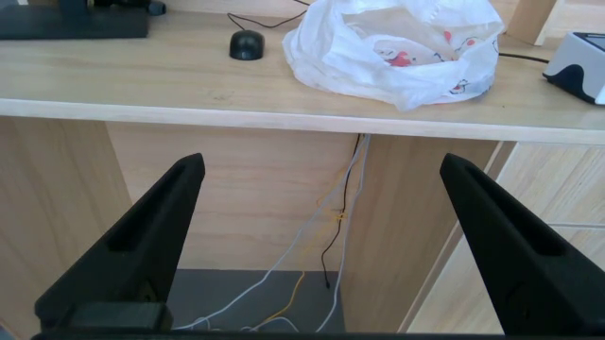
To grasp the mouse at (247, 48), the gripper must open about 49 millimetres.
